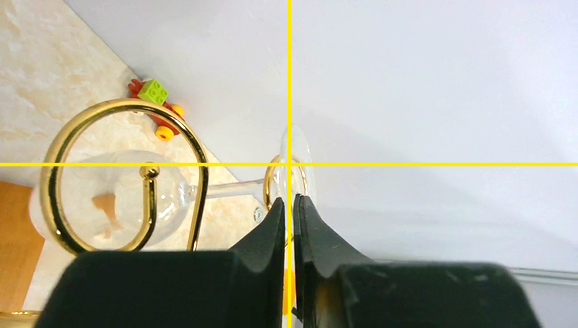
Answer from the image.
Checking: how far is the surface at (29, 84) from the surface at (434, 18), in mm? 472
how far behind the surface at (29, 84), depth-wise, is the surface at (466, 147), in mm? 139
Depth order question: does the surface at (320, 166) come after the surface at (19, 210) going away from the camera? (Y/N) Y
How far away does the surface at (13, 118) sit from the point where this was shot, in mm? 328
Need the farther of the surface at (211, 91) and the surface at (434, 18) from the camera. surface at (211, 91)
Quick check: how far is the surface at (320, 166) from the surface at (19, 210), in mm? 463
